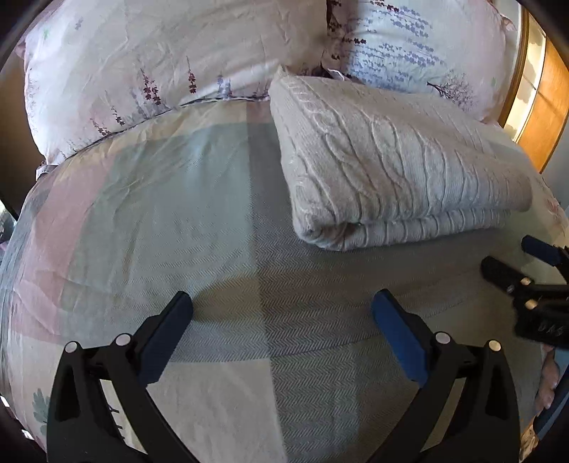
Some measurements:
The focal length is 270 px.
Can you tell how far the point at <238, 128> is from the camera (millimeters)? I'd say 242 mm.
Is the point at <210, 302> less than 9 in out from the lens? yes
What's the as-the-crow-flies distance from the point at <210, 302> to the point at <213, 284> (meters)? That's roughly 0.012 m.
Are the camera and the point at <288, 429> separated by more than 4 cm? yes
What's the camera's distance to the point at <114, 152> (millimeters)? About 247 mm.
